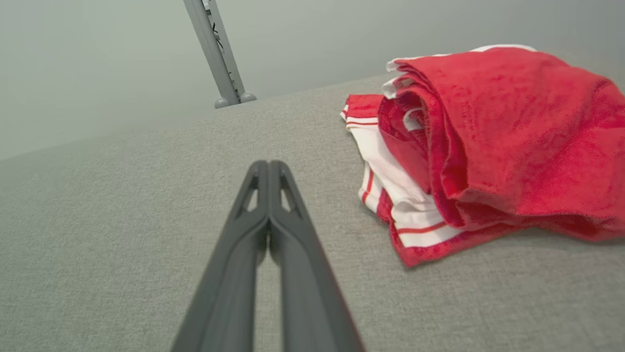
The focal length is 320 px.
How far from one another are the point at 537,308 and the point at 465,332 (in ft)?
0.140

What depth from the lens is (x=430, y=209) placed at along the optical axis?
0.766 ft

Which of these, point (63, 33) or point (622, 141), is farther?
point (63, 33)

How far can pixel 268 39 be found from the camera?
679mm

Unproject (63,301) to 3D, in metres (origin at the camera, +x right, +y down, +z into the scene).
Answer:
(-0.203, 0.103, 0.239)

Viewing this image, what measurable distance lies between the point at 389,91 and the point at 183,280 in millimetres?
215

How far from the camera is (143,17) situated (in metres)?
0.629

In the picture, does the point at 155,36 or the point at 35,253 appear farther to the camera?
the point at 155,36

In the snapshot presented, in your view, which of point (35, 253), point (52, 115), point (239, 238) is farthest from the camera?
point (52, 115)

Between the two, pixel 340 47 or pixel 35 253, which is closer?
pixel 35 253

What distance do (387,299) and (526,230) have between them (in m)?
0.105

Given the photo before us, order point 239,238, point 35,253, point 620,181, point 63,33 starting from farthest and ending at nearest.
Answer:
1. point 63,33
2. point 35,253
3. point 620,181
4. point 239,238

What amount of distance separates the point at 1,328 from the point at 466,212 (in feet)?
1.181

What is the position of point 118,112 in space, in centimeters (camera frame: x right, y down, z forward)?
(-51.7, -17.0, 78.2)

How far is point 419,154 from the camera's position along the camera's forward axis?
0.249m

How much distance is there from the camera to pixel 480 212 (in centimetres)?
20.4

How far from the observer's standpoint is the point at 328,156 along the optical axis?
0.313 metres

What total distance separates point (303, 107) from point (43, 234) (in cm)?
32.7

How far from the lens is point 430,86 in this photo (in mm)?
204

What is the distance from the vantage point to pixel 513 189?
195 mm

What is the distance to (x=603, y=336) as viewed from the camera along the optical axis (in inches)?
7.00

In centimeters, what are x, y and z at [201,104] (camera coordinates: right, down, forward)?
(-28.6, -18.3, 77.8)

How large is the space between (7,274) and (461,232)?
0.394 metres
